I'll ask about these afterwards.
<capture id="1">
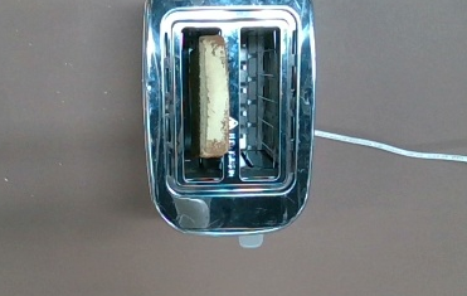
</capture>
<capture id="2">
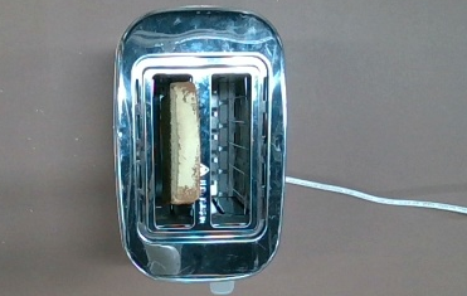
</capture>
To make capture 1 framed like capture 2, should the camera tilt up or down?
up
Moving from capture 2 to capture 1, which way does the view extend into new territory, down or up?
down
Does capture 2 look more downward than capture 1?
no
